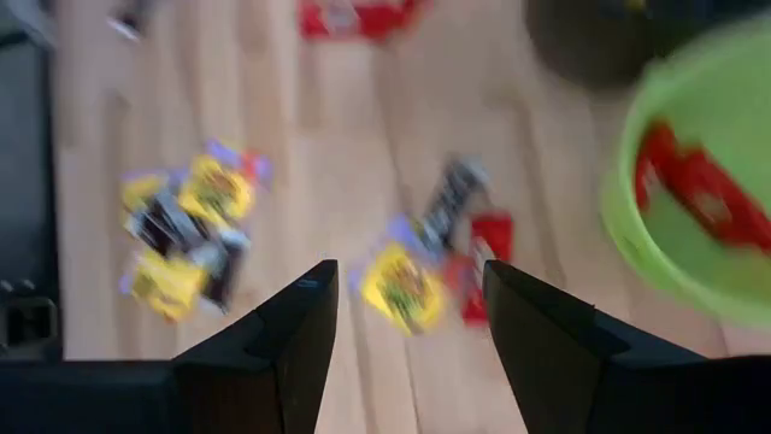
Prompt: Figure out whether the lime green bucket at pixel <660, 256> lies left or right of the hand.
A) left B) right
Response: B

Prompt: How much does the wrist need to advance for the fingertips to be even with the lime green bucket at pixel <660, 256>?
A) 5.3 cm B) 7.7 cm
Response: B

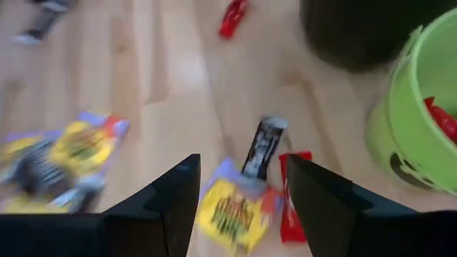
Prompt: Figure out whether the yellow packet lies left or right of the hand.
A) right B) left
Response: B

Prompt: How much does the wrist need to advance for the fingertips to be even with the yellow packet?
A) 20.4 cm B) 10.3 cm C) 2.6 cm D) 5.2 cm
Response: B

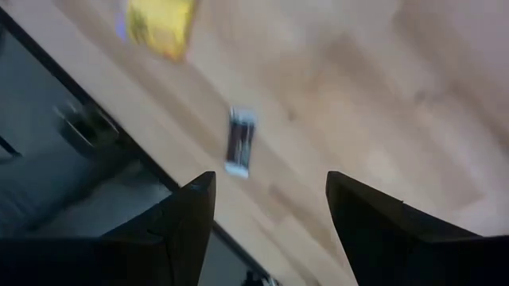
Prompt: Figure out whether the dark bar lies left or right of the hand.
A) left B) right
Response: A

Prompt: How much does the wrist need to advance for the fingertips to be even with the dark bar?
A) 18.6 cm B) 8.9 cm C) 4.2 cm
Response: A

